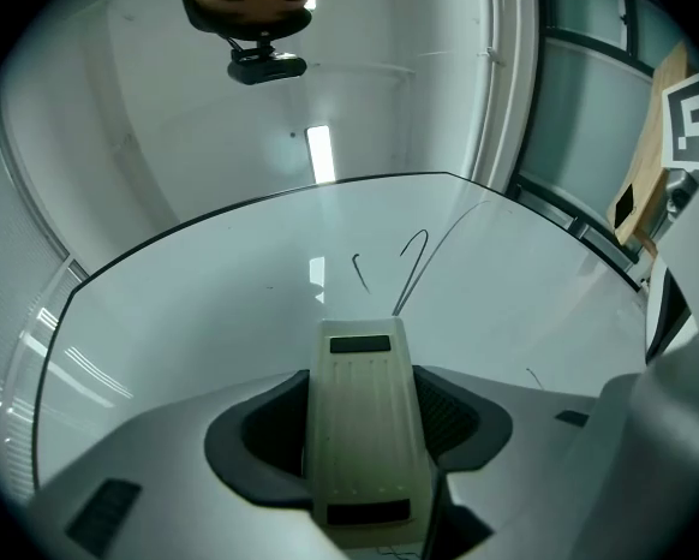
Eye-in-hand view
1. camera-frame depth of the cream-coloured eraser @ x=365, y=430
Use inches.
Looks like 2.4 in.
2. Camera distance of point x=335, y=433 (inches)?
2.4 in or so.
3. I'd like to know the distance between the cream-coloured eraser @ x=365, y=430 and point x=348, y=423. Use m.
About 0.008 m, straight-line.
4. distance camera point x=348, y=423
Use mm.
Its depth is about 64 mm.
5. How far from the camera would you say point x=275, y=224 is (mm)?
I'd say 245 mm.
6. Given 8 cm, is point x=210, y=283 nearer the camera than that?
no
